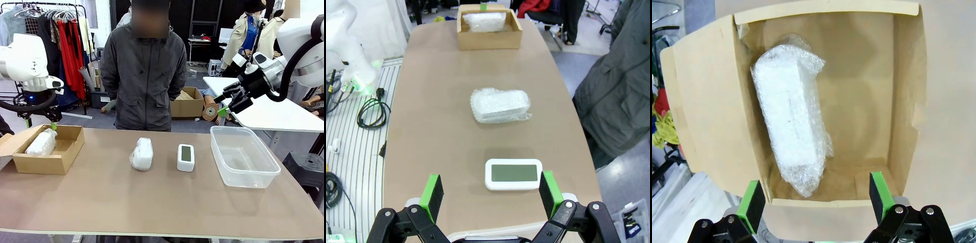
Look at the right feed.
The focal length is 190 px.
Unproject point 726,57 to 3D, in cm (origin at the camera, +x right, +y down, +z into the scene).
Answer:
(-9.0, -6.7, 18.0)

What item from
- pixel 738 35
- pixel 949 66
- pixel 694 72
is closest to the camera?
pixel 738 35

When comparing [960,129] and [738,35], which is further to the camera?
[960,129]

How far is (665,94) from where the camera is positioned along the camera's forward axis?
104.3 centimetres

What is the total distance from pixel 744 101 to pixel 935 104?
10.62 inches

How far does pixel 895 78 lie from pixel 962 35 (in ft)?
0.46

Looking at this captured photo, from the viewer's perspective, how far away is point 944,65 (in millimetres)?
236

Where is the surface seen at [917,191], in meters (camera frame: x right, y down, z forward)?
(0.203, 0.135, 0.328)

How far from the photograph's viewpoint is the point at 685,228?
0.95 metres

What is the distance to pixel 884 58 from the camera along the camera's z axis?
24.5 cm

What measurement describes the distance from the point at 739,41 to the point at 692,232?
0.18 metres

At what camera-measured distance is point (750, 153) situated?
0.721ft

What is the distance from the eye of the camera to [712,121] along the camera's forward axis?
226mm

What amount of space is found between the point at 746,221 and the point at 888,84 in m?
0.24

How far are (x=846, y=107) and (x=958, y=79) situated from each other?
19.0 centimetres

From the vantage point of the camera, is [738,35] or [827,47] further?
[827,47]

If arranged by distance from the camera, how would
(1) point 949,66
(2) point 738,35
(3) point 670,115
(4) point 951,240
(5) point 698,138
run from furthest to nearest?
(3) point 670,115, (5) point 698,138, (1) point 949,66, (2) point 738,35, (4) point 951,240

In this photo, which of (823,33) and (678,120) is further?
(678,120)

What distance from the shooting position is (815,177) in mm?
233

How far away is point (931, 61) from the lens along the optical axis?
238 mm

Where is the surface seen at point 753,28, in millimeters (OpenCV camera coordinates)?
(-72, -112, 208)

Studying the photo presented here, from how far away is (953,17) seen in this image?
0.20 meters

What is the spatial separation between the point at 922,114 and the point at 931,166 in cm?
17.2
